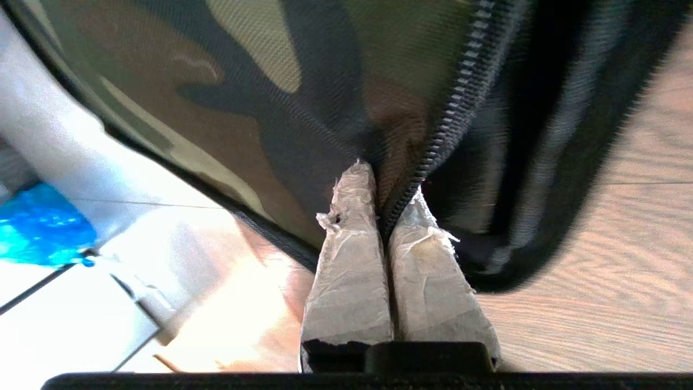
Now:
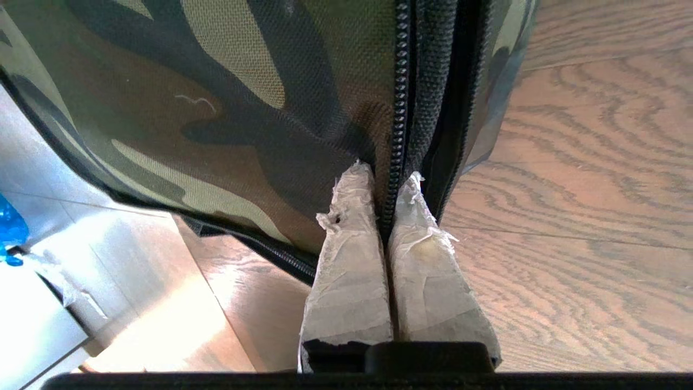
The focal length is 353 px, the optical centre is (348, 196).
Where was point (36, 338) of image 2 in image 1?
[115, 330]
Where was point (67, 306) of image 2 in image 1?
[137, 301]
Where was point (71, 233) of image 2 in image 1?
[133, 232]
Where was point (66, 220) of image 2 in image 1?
[128, 220]
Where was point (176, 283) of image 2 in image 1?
[234, 272]
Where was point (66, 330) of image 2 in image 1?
[139, 323]
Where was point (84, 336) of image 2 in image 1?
[155, 327]
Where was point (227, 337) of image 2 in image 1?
[290, 323]
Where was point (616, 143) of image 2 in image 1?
out of view
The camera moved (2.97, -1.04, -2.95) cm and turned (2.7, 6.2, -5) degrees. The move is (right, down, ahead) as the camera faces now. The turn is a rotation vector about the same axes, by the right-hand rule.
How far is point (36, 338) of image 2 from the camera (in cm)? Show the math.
Match in image 1: (115, 330)
Lens distortion: small
Corrected for the turn = (115, 330) rotated by (-2.7, -6.2, 5) degrees = (37, 337)
Parallax in x = 37 - 36 = 1 px, too small to triangulate
Estimated depth ≈ 176.1 cm
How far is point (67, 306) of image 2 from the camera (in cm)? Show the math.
Match in image 1: (137, 301)
Lens distortion: small
Corrected for the turn = (137, 301) rotated by (-2.7, -6.2, 5) degrees = (67, 306)
Parallax in x = 67 - 67 = 0 px, too small to triangulate
Estimated depth ≈ 185.2 cm
